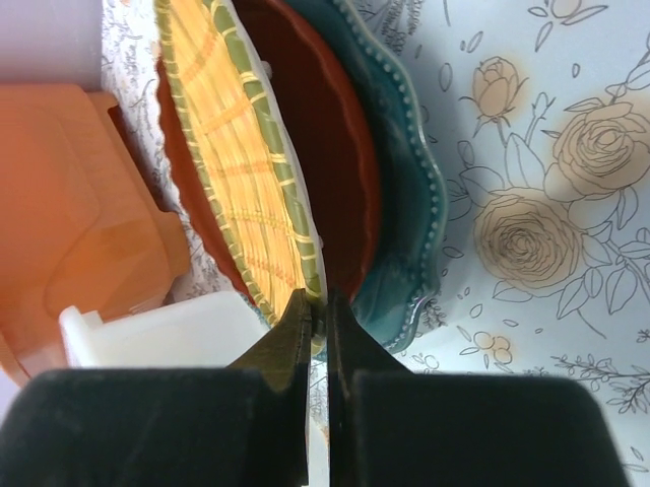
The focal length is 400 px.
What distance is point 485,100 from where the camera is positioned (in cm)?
14.0

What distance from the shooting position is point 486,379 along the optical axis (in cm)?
3.4

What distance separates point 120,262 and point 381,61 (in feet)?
0.980

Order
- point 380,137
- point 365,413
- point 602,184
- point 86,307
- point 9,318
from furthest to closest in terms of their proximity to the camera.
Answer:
1. point 86,307
2. point 9,318
3. point 380,137
4. point 602,184
5. point 365,413

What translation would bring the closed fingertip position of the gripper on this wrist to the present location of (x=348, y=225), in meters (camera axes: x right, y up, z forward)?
(0.010, 0.028, 0.006)

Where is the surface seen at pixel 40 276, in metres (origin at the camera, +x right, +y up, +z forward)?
(-0.218, -0.022, 0.301)

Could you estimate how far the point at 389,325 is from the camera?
7.18 inches

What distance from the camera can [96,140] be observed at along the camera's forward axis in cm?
36.9

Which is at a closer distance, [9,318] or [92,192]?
[9,318]

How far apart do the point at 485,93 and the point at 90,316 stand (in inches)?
10.71

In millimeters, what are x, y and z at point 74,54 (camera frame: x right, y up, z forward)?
(-247, 191, 388)

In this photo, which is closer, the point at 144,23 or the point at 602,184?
the point at 602,184

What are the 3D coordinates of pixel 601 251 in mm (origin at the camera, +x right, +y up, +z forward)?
(90, -1, 129)

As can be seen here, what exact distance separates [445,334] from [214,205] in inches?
5.82

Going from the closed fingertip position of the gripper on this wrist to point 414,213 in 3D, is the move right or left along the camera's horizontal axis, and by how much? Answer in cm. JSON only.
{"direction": "right", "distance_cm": 3.5}

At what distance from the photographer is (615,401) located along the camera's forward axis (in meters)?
0.142

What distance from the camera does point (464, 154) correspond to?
153 mm

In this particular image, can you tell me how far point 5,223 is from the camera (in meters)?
0.295

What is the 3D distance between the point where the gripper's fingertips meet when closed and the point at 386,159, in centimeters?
6.0

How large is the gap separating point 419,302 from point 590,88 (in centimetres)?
9.1

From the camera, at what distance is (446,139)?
15.6 centimetres

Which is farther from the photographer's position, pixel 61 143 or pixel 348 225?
pixel 61 143

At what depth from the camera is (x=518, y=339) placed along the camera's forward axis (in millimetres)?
162

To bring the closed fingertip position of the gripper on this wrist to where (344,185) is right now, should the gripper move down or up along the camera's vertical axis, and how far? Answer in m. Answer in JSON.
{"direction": "up", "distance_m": 0.043}

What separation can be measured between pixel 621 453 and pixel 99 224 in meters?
0.369

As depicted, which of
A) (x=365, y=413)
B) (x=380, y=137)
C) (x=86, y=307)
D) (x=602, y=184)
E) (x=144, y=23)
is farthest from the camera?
(x=86, y=307)

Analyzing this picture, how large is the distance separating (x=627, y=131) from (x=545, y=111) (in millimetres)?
23
